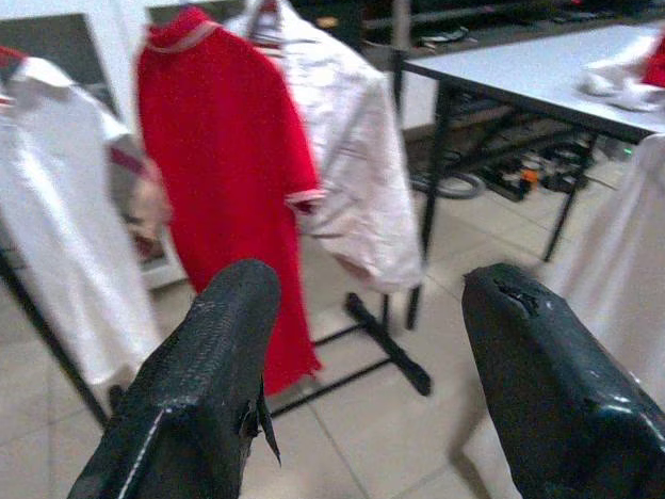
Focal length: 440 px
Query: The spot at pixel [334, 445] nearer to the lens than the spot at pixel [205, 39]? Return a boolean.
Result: False
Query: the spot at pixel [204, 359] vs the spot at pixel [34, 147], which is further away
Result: The spot at pixel [34, 147].
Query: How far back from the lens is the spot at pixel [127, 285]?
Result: 65.5 centimetres.
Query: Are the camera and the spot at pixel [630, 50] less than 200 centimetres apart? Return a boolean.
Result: True
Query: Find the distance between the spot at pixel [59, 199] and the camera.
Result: 58.9 centimetres.
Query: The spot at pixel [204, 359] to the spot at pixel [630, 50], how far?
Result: 76.9 centimetres.
